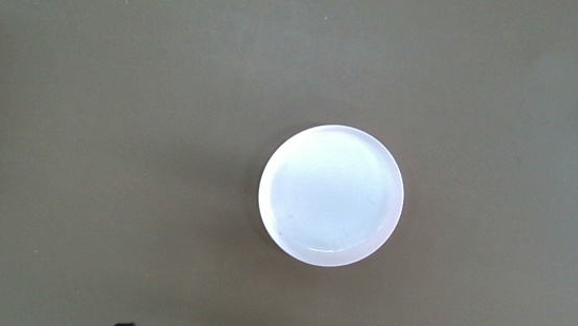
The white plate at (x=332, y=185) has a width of 18.6 cm.
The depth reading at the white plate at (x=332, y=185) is 53.2 cm.
